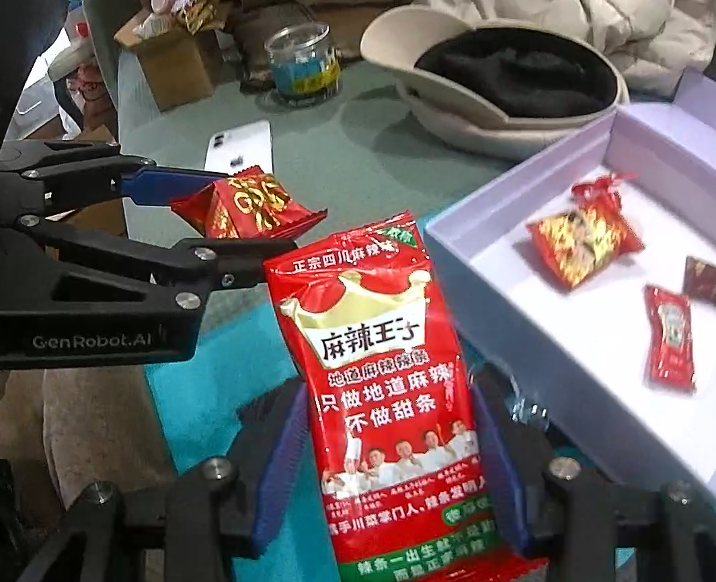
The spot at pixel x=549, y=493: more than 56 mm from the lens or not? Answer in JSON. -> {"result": true}
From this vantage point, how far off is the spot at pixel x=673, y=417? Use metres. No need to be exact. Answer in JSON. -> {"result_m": 0.18}
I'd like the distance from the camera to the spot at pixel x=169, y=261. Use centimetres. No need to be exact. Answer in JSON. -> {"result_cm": 12}
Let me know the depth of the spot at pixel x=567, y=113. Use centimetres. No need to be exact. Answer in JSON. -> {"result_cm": 30}
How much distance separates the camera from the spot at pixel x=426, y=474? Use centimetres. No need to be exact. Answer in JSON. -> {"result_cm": 10}
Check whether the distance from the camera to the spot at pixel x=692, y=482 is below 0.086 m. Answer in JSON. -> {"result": false}
